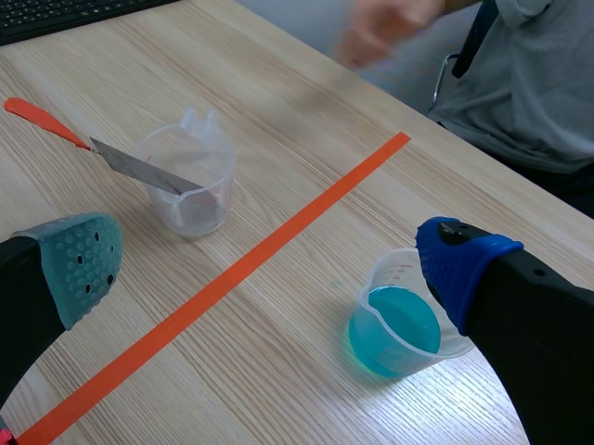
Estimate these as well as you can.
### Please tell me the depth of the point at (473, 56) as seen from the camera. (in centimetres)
About 82.7 cm

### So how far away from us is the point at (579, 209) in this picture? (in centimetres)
About 70.8 cm

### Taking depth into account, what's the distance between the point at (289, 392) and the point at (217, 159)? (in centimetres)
About 23.9 cm

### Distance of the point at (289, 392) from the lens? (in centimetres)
About 31.1 cm

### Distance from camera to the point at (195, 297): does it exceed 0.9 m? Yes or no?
No

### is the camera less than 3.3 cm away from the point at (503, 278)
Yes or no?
No

